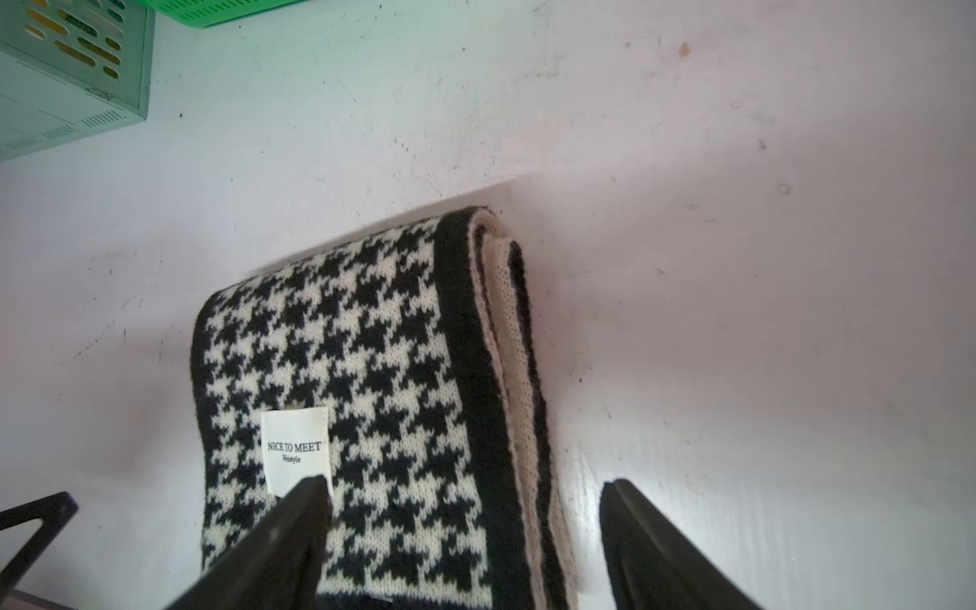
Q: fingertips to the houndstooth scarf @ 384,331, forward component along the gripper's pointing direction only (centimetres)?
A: Estimated 7.7 centimetres.
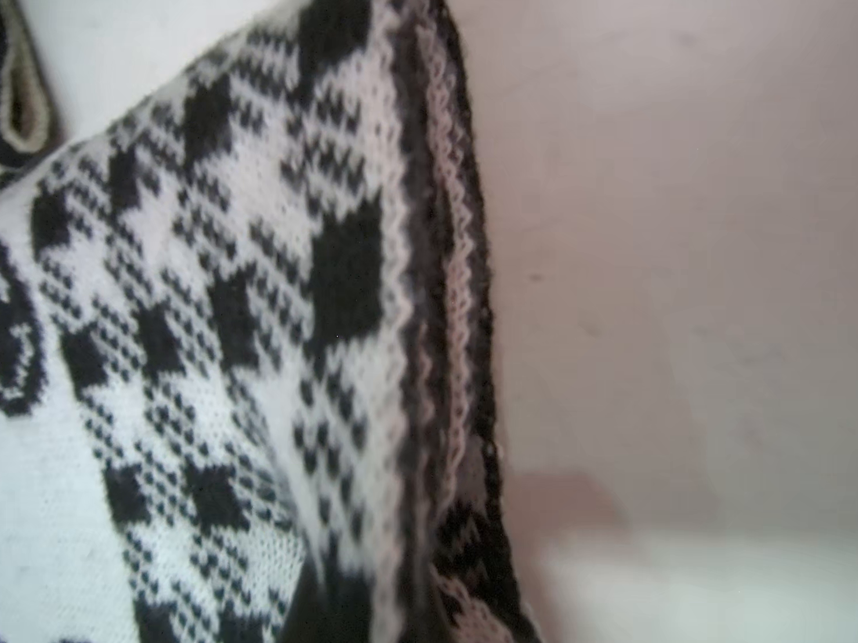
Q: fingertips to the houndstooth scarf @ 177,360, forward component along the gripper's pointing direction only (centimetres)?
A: Estimated 2.0 centimetres.
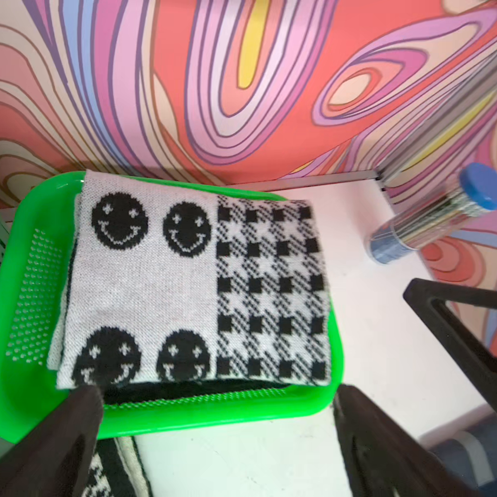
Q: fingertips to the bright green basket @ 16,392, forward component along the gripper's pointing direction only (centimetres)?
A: Estimated 10.7 centimetres.
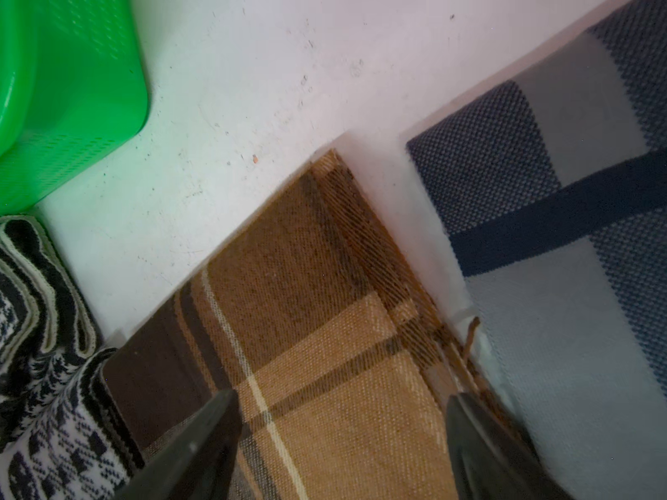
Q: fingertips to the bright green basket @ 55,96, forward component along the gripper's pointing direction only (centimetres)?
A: Estimated 14.3 centimetres.
